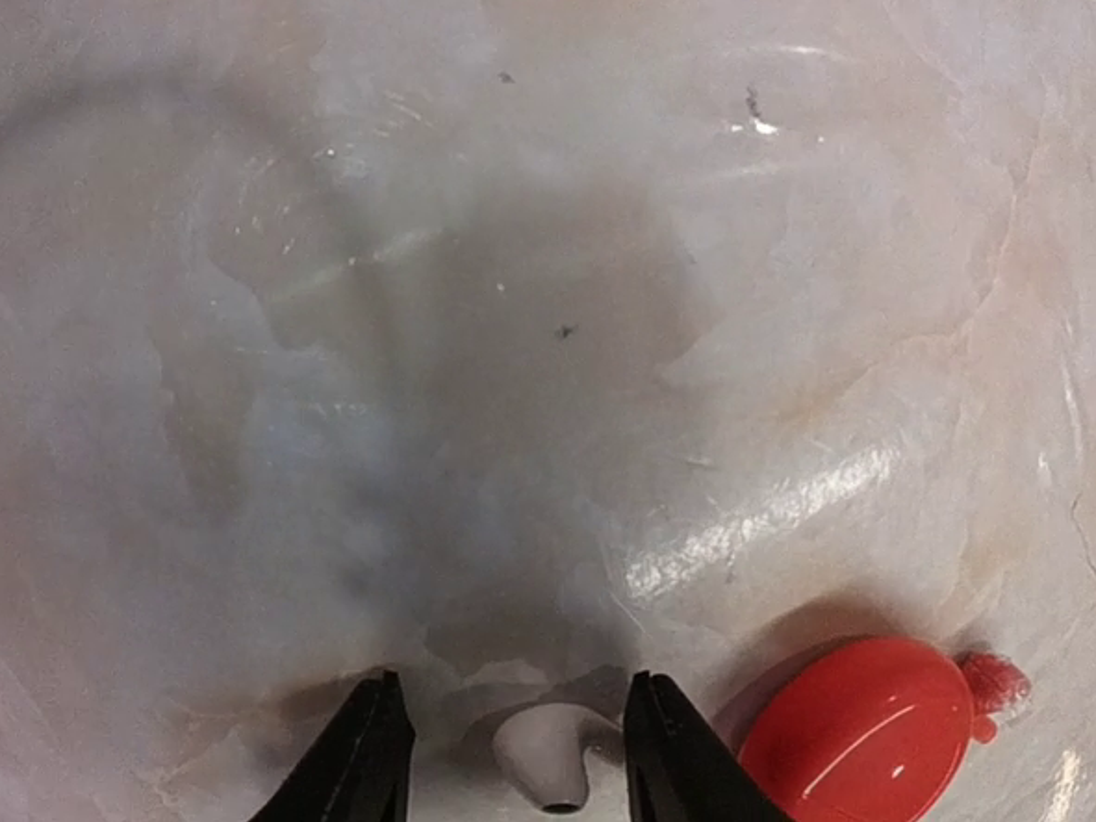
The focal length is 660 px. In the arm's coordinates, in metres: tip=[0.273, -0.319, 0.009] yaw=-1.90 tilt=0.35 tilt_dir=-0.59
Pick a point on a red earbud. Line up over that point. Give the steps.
Red earbud: at (996, 680)
Spot straight below the gripper: (512, 694)
Error right in the picture ≈ 0.097 m
Error up in the picture ≈ -0.011 m (measured parallel to the ground, though from here the point appears above the landing spot)
Picture right, in the arm's axes = (cos(yaw), sin(yaw)) = (cos(-1.90), sin(-1.90)) = (-0.323, -0.946)
Picture up, in the arm's axes = (-sin(yaw), cos(yaw)) = (0.946, -0.323)
Move = error right * picture right + error up * picture up = 0.097 * (-0.323, -0.946) + (-0.011) * (0.946, -0.323) = (-0.042, -0.088) m
Goal = tip + move = (0.273, -0.319) + (-0.042, -0.088) = (0.231, -0.407) m
Distance to move = sqrt((-0.042)^2 + (-0.088)^2) = 0.098 m
Lined up before the move (within 0.02 m)? 0.098 >= 0.02, so no
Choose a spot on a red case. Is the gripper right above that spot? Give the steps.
Red case: at (868, 754)
Spot straight below the gripper: (512, 694)
Error right in the picture ≈ 0.058 m
Error up in the picture ≈ -0.011 m
Picture right, in the arm's axes = (cos(yaw), sin(yaw)) = (cos(-1.90), sin(-1.90)) = (-0.323, -0.946)
Picture up, in the arm's axes = (-sin(yaw), cos(yaw)) = (0.946, -0.323)
Move = error right * picture right + error up * picture up = 0.058 * (-0.323, -0.946) + (-0.011) * (0.946, -0.323) = (-0.029, -0.051) m
Goal = tip + move = (0.273, -0.319) + (-0.029, -0.051) = (0.244, -0.370) m
Distance to move = sqrt((-0.029)^2 + (-0.051)^2) = 0.059 m
Lined up (within 0.02 m)? 0.059 >= 0.02, so no
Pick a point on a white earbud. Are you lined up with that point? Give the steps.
White earbud: at (551, 754)
Spot straight below the gripper: (512, 694)
Error right in the picture ≈ 0.005 m
Error up in the picture ≈ -0.010 m
Picture right, in the arm's axes = (cos(yaw), sin(yaw)) = (cos(-1.90), sin(-1.90)) = (-0.323, -0.946)
Picture up, in the arm's axes = (-sin(yaw), cos(yaw)) = (0.946, -0.323)
Move = error right * picture right + error up * picture up = 0.005 * (-0.323, -0.946) + (-0.010) * (0.946, -0.323) = (-0.011, -0.001) m
Goal = tip + move = (0.273, -0.319) + (-0.011, -0.001) = (0.262, -0.320) m
Distance to move = sqrt((-0.011)^2 + (-0.001)^2) = 0.011 m
Lined up (within 0.02 m)? 0.011 < 0.02, so yes
